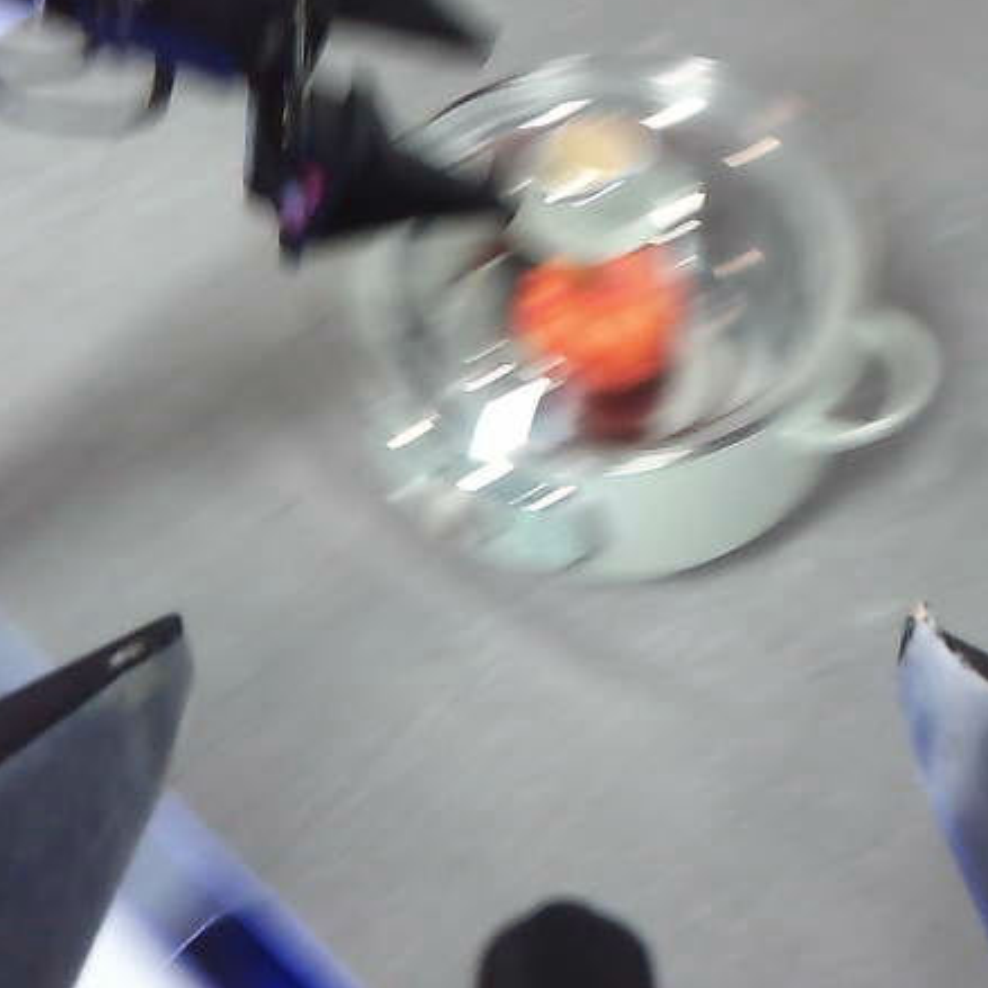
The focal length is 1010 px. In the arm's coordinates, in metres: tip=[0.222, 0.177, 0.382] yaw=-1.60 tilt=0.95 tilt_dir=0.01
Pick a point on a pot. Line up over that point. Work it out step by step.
Pot: pixel (712, 505)
Going straight down, the gripper lands at: (574, 968)
Error right in the picture ≈ 0.063 m
Error up in the picture ≈ 0.174 m
Picture right, in the arm's axes = (cos(yaw), sin(yaw)) = (cos(-1.60), sin(-1.60)) = (-0.029, -1.000)
Picture up, in the arm's axes = (-sin(yaw), cos(yaw)) = (1.000, -0.029)
Move = error right × picture right + error up × picture up = 0.063 × (-0.029, -1.000) + 0.174 × (1.000, -0.029) = (0.172, -0.068) m
Target = tip + move = (0.222, 0.177) + (0.172, -0.068) = (0.394, 0.109) m
Length of the move = √(0.172² + (-0.068)²) = 0.185 m
Already lined up (within 0.02 m)? 0.185 ≥ 0.02, so no
